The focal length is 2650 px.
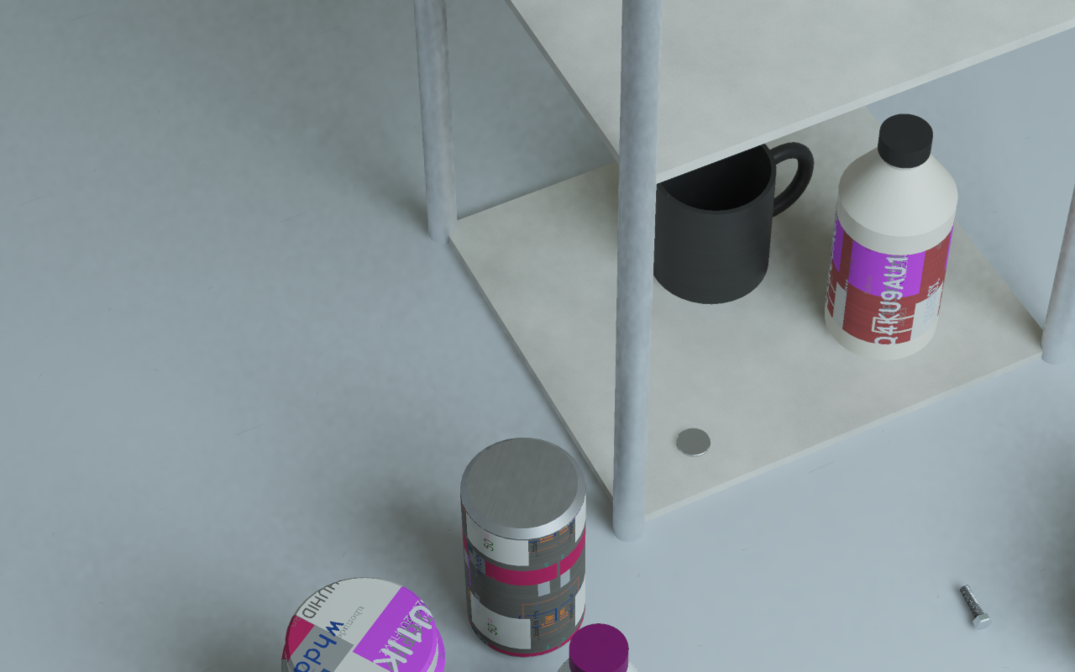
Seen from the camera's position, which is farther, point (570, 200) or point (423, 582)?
point (570, 200)

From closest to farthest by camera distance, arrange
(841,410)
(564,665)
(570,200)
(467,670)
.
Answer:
(564,665), (467,670), (841,410), (570,200)

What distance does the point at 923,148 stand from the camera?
147.6 centimetres

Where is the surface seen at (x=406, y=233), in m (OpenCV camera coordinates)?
(-0.082, -0.064, 1.663)

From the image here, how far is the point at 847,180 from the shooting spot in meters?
1.518

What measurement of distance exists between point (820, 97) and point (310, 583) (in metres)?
0.412

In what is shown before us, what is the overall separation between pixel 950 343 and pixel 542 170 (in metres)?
0.287

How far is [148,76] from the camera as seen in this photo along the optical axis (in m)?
1.754

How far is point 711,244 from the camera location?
61.90 inches

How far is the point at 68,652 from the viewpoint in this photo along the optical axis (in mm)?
1471

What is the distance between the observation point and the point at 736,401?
1.568 meters

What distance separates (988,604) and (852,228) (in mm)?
226

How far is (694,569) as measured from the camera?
1.501m

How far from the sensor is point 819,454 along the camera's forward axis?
1.551 meters

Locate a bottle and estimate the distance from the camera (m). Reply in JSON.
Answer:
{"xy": [890, 244], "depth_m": 1.506}

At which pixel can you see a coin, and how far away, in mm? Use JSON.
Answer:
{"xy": [693, 442], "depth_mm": 1547}

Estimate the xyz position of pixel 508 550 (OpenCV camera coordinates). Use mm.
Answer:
(-15, 112, 1382)

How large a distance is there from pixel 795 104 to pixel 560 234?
1.158 ft

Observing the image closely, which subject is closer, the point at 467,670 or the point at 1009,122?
the point at 467,670
